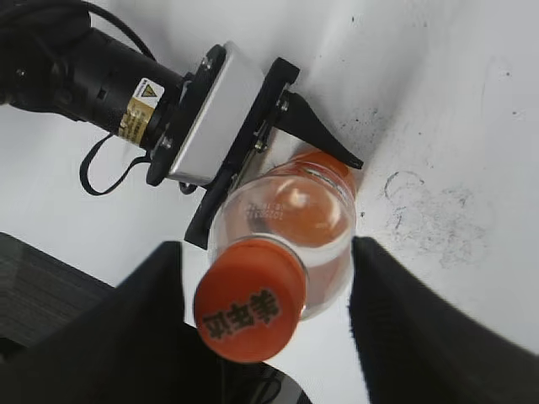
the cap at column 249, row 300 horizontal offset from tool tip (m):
0.005 to the left
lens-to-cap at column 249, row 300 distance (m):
0.103
